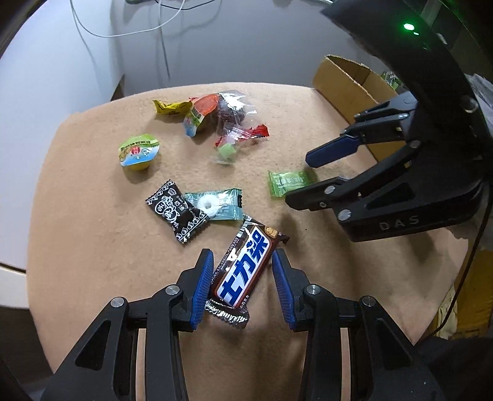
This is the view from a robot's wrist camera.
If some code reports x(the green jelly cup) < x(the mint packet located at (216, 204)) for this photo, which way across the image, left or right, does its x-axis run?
right
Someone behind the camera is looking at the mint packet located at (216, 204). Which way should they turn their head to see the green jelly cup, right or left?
left
